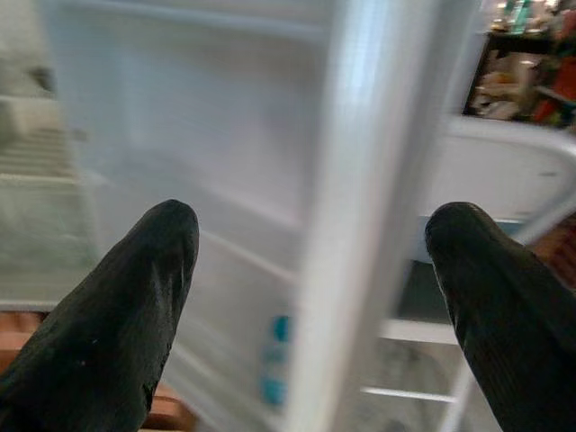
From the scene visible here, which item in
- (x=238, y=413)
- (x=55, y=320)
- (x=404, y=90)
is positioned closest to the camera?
(x=55, y=320)

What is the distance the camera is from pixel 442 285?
93mm

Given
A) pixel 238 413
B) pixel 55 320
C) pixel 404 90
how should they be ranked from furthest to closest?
pixel 238 413, pixel 404 90, pixel 55 320

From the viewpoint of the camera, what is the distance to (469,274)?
81mm

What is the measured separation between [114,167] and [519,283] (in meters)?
0.510

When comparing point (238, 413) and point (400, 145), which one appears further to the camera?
point (238, 413)

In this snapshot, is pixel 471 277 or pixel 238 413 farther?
pixel 238 413

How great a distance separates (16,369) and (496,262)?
0.092 metres

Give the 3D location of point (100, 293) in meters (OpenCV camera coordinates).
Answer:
(-0.034, 0.015, 0.065)

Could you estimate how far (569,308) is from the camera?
6.1cm

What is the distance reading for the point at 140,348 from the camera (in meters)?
0.068

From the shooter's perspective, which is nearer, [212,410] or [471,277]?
[471,277]

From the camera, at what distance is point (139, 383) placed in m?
0.068

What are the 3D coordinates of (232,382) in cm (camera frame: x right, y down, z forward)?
(-7.7, 24.0, 50.5)

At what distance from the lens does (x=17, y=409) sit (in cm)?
6.4

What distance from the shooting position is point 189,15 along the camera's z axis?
321 millimetres

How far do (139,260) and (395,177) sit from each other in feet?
0.737

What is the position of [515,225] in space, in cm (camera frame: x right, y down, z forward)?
(36.3, 2.3, 57.8)

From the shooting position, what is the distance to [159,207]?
0.313ft

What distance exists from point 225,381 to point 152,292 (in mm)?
496

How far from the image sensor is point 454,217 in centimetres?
9.7

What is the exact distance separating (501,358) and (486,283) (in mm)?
14
